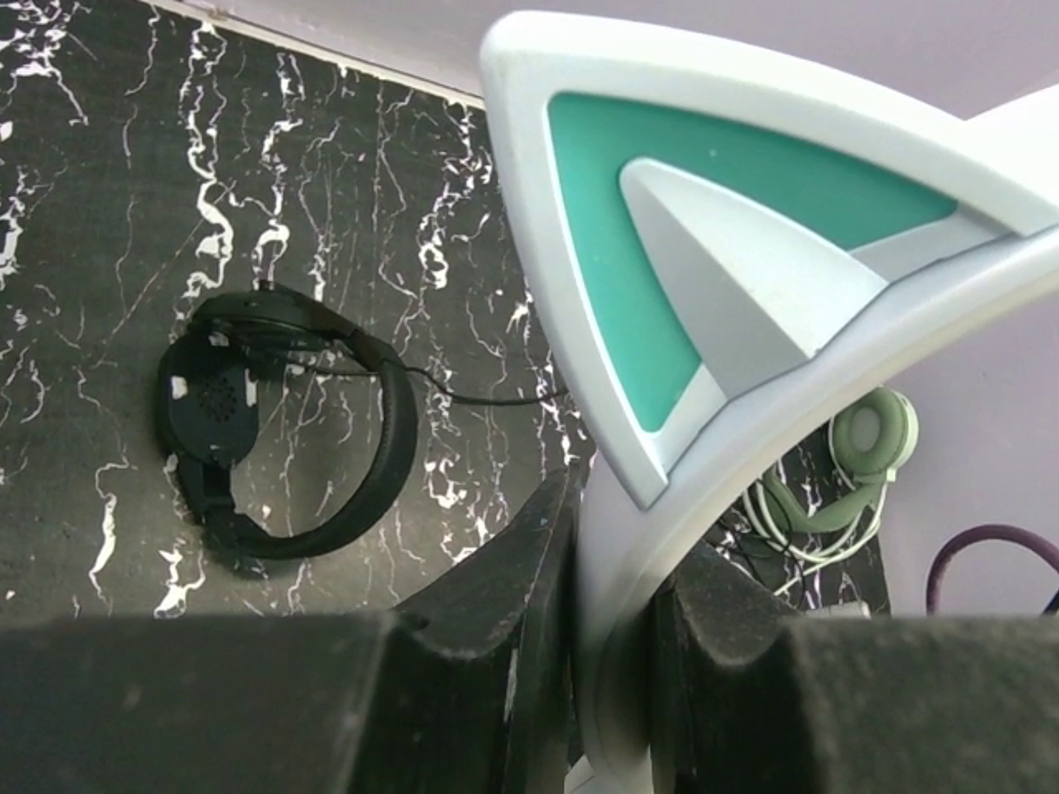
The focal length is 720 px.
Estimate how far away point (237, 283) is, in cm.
53.0
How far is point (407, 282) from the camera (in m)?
0.61
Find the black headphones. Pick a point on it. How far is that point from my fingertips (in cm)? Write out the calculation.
Where the fingertips would meet: at (606, 489), depth ≈ 14.9 cm
Black headphones: at (272, 323), depth ≈ 44.4 cm
Ahead = object depth − fingertip depth = 44.4 − 14.9 = 29.5 cm
Right of the fingertips ≈ -21.3 cm
Down from the fingertips ≈ -6.8 cm
Total distance = √(ahead² + right² + down²) = √(29.5² + (-21.3)² + (-6.8)²) = 37.0 cm
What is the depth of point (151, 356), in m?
0.49
